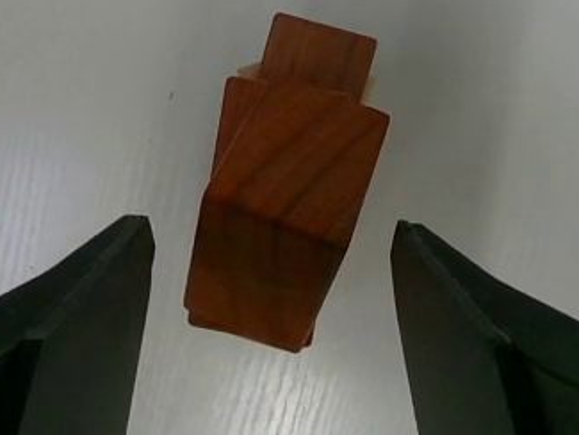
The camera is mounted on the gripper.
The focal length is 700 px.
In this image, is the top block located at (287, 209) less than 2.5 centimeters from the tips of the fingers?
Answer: yes
